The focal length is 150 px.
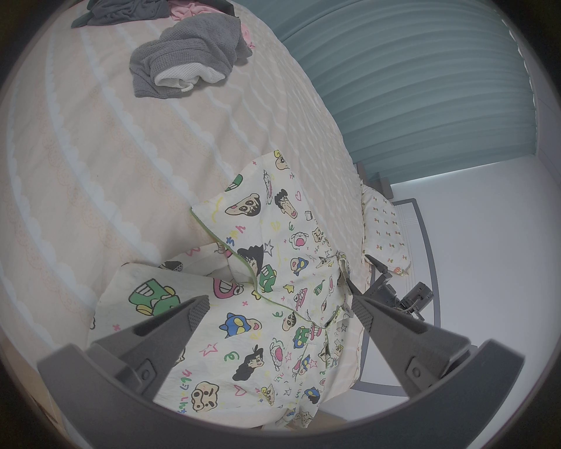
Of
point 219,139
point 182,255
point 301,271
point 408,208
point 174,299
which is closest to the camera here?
point 174,299

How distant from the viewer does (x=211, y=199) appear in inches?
7.27

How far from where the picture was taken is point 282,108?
376 mm

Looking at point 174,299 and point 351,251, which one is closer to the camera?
point 174,299

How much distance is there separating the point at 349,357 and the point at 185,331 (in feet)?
2.526

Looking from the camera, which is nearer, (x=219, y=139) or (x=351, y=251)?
(x=219, y=139)

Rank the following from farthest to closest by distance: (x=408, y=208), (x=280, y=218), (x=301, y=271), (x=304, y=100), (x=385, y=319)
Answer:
(x=408, y=208) → (x=304, y=100) → (x=301, y=271) → (x=280, y=218) → (x=385, y=319)

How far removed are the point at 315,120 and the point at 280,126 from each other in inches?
14.84

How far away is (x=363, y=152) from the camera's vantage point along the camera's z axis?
4.253 feet

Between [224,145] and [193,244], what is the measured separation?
156mm

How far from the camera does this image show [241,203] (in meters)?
0.203

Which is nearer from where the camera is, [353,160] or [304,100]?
[304,100]

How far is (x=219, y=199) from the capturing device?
0.192 metres

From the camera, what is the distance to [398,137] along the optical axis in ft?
3.413

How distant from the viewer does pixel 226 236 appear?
6.74 inches

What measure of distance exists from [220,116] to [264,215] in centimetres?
18.4

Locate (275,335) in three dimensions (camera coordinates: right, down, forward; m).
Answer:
(-0.007, 0.192, 0.228)

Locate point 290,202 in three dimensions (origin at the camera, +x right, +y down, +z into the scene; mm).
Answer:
(23, -46, 307)

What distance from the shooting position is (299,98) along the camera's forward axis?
0.517m

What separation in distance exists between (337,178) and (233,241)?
607 mm

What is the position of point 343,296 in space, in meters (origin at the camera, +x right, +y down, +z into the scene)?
(0.199, 0.224, 0.427)

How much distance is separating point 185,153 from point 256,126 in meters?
0.174

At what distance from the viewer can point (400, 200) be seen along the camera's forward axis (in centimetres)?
116.6
